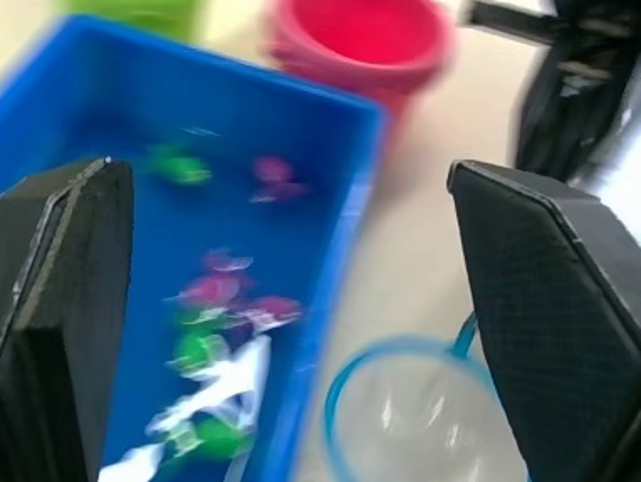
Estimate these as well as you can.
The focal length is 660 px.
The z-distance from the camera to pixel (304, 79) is 13.8 inches.
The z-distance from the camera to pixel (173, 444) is 11.0 inches.
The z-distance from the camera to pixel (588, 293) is 2.6 inches.
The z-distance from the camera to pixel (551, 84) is 11.3 inches.
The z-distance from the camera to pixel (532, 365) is 3.0 inches.
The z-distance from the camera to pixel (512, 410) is 3.2 inches.
